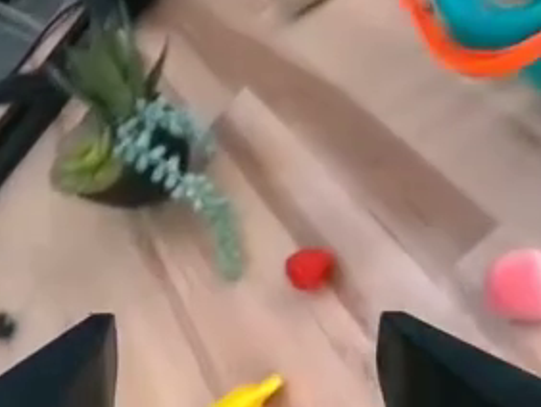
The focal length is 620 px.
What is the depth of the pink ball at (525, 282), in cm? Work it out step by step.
Real size ≈ 3.1 cm
Endpoints: (525, 248), (525, 321)
Size in pixels = 321 − 248 = 73 px
Depth = focal length × real size ÷ size in pixels = 620 × 3.1 ÷ 73 = 26.3 cm
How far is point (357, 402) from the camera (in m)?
0.316
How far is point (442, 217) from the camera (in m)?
0.324
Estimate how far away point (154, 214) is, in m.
0.489
